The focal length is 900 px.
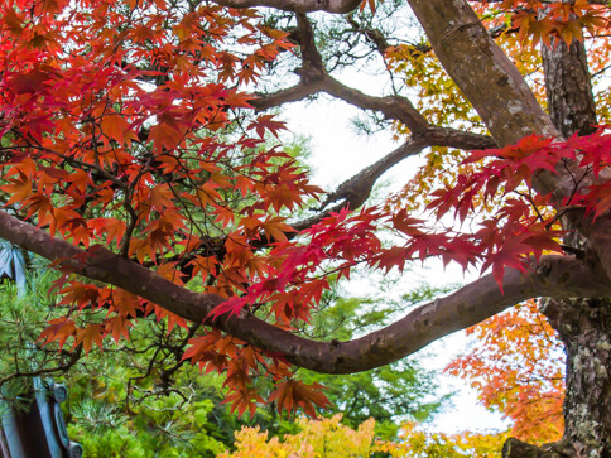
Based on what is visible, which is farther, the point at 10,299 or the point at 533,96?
the point at 10,299

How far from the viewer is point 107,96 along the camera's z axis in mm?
2708

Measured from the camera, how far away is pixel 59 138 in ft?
9.74

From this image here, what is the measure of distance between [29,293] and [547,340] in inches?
209

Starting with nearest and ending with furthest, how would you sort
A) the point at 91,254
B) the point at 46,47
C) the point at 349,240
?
the point at 349,240
the point at 91,254
the point at 46,47

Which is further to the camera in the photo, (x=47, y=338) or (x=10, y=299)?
(x=10, y=299)

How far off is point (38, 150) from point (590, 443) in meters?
3.88

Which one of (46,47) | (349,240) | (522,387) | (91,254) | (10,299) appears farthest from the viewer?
(522,387)

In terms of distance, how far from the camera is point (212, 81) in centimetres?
421

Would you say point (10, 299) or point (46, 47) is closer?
point (46, 47)

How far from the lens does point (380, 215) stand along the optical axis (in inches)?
91.3

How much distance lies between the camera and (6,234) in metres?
2.82

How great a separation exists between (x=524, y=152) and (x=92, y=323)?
158 cm

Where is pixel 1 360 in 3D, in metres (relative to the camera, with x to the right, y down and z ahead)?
(-1.75, 0.75, 4.98)

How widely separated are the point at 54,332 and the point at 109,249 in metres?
0.35

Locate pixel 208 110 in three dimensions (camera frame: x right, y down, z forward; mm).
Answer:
(-327, -398, 3024)

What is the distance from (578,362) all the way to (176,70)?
320 centimetres

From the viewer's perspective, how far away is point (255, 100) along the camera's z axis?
4.24 meters

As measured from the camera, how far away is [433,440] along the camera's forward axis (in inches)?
306

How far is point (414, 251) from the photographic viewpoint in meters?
2.11

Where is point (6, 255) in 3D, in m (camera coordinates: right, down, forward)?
(-2.08, 0.18, 6.07)

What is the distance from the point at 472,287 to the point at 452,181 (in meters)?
5.50

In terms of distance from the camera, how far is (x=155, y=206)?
2738 millimetres
